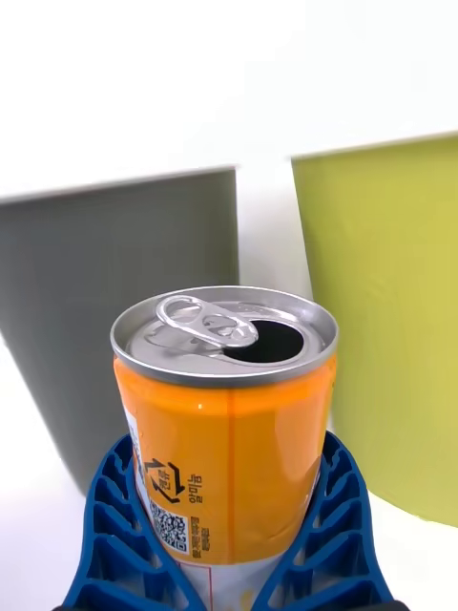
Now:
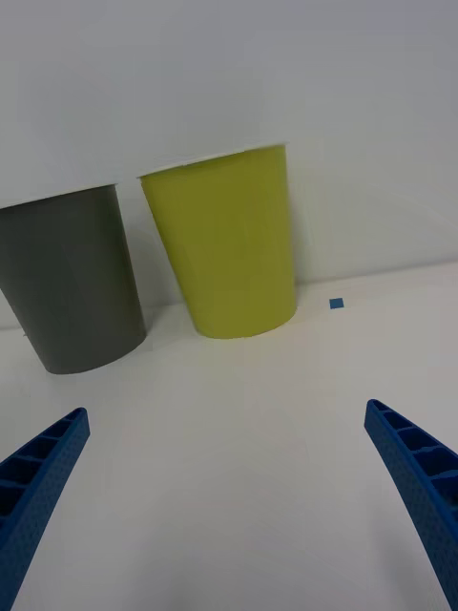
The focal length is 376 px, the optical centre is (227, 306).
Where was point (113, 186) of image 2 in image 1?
[232, 172]
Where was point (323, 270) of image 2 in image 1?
out of view
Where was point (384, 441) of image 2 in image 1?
on the gripper
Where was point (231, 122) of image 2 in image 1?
out of view
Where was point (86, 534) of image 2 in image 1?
out of view
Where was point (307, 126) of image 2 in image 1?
out of view
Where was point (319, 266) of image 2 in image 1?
out of view
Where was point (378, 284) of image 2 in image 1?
out of view
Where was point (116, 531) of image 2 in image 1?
out of view
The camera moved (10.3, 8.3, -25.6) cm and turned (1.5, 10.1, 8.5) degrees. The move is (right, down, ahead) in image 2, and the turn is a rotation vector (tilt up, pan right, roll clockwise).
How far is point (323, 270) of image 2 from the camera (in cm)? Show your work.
In image 1: out of view, so can't triangulate
Estimated depth ≈ 64.7 cm
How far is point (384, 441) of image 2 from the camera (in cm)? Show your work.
In image 1: it moves with the camera, so can't triangulate
Estimated depth ≈ 13.6 cm
